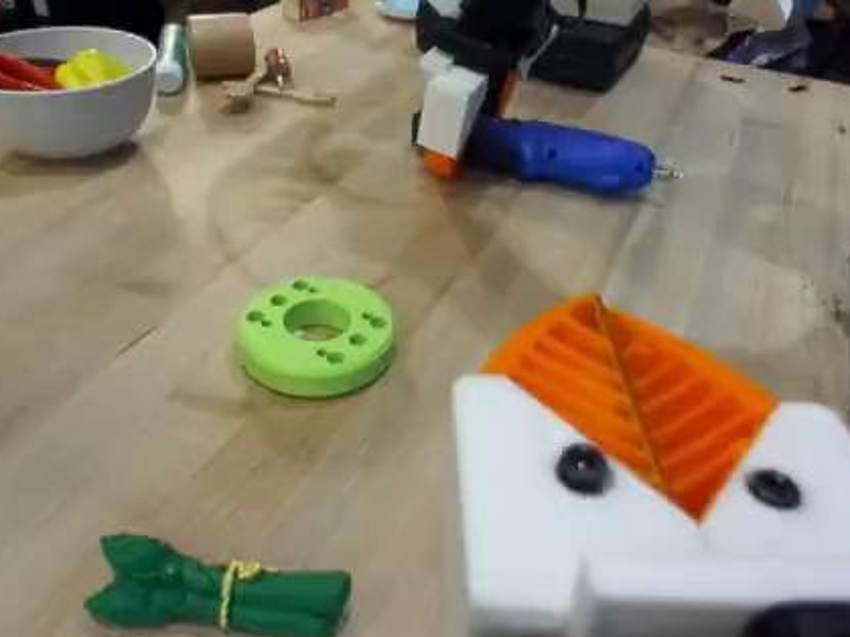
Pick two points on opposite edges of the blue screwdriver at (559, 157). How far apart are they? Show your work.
Real size ~ 4.7 cm
Edge pixels: (555, 183), (566, 125)
Apparent size = sqrt((566 - 555)**2 + (183 - 125)**2) = 59 px
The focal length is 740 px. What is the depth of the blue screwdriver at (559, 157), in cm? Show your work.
Depth = focal length * real size / apparent size = 740 * 4.7 / 59 = 58.9 cm
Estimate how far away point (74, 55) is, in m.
0.633
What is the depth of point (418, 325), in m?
0.448
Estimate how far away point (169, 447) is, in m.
0.361
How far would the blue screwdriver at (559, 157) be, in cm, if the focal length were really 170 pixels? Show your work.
Depth = focal length * real size / apparent size = 170 * 4.7 / 59 = 13.5 cm
